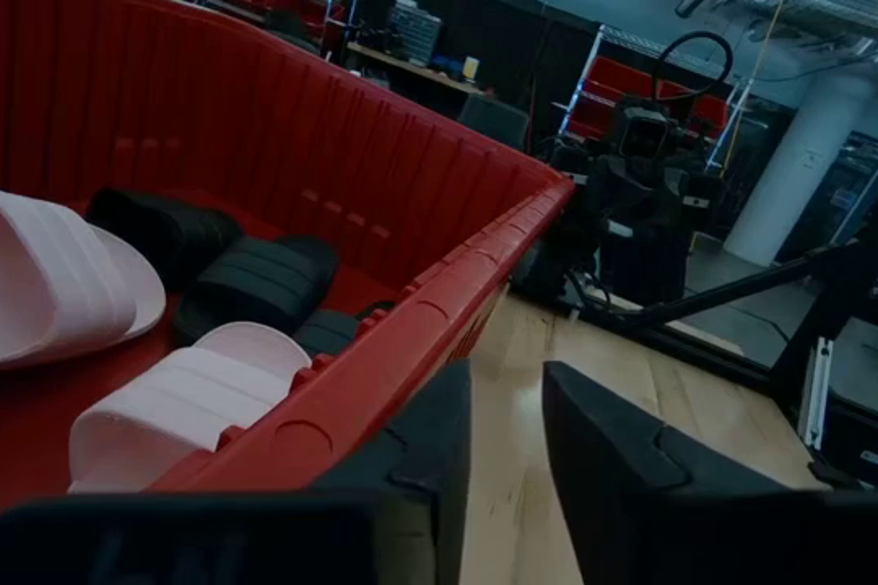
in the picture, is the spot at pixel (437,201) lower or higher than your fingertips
The spot at pixel (437,201) is higher in the picture.
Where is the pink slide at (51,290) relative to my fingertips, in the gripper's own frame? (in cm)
In gripper coordinates, the offset from the fingertips to the pink slide at (51,290) is 22.9 centimetres to the left, 3.5 centimetres down and 16.5 centimetres forward.
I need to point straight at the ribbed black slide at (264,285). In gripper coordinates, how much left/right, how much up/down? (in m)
Shift 0.156 metres to the left and 0.068 metres down.
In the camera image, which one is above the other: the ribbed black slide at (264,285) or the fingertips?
The ribbed black slide at (264,285) appears above the fingertips in the camera image.
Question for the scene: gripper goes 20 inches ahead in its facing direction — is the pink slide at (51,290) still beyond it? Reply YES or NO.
NO
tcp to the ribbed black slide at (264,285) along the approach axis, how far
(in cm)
27.0 centimetres along the approach axis.
